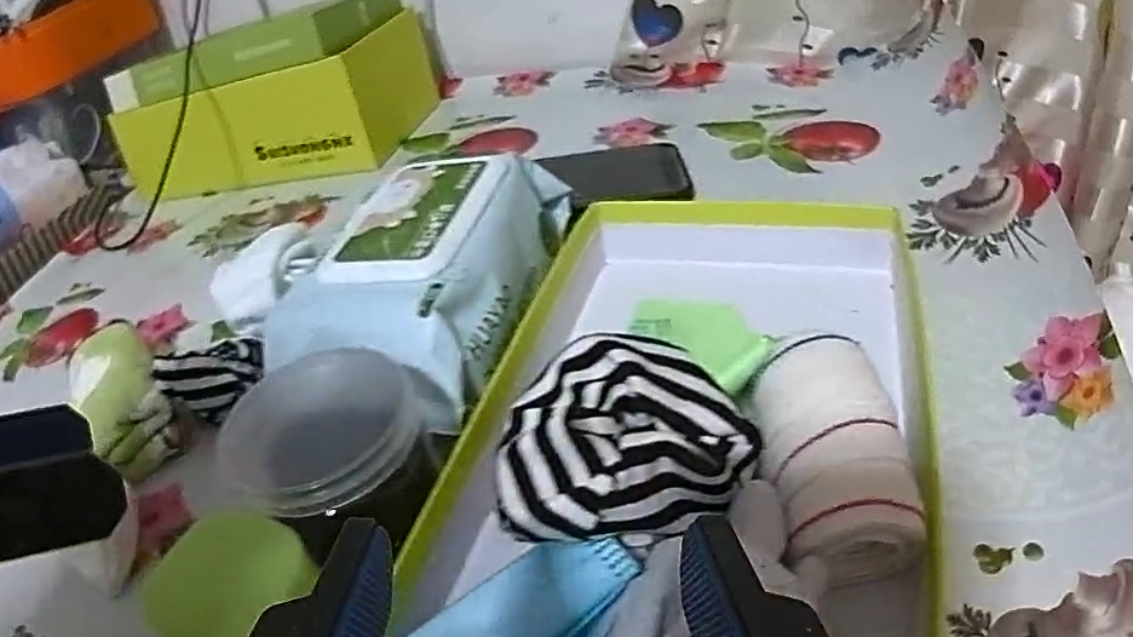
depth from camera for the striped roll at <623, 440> 19.9 cm.
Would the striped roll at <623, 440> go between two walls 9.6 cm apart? Yes.
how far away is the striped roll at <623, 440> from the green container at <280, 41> 45.0 cm.
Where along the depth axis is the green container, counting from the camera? 50.5 cm.
